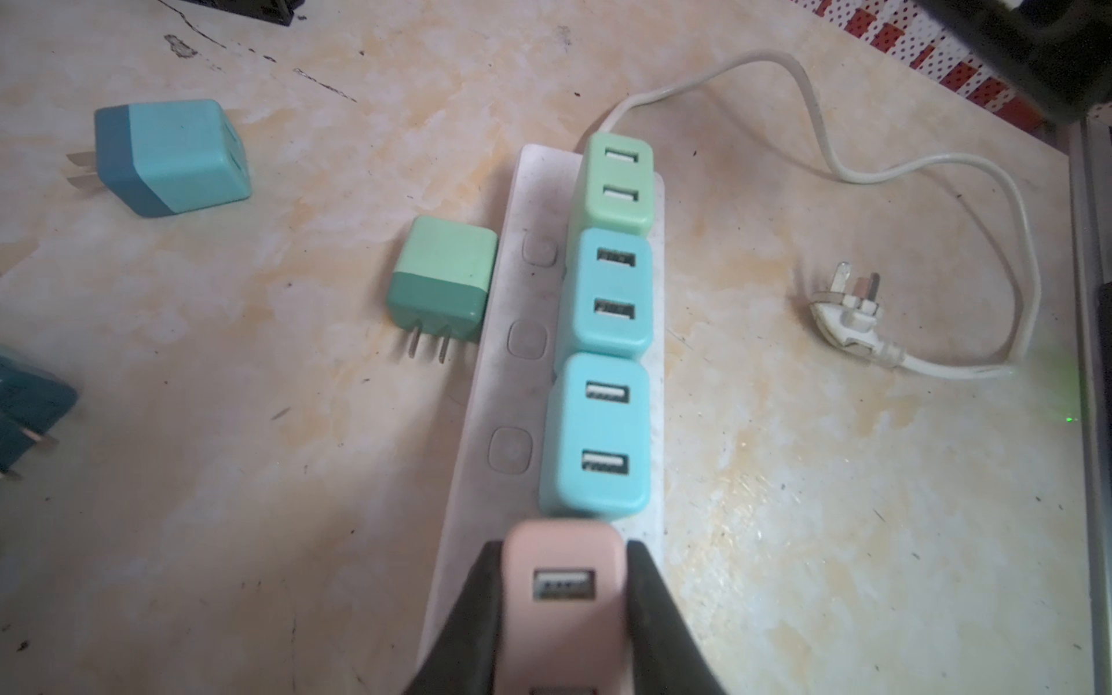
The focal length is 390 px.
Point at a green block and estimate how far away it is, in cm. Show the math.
Location: (446, 264)
Opposite edges: (430, 333), (452, 221)
Apparent span = √((452 - 430)² + (333 - 221)²) = 114 px
Physical span ≈ 4.8 cm
Depth = focal length · physical span / apparent span = 390 · 4.8 / 114 = 16.4 cm
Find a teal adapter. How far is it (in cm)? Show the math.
Location: (604, 324)
Opposite edges: (604, 229), (604, 354)
Apparent span = 354 - 229 = 125 px
Physical span ≈ 4.0 cm
Depth = focal length · physical span / apparent span = 390 · 4.0 / 125 = 12.5 cm
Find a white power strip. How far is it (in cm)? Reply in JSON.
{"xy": [492, 498], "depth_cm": 13.5}
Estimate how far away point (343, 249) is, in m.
0.193
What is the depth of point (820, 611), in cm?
16.8
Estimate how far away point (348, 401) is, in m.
0.168
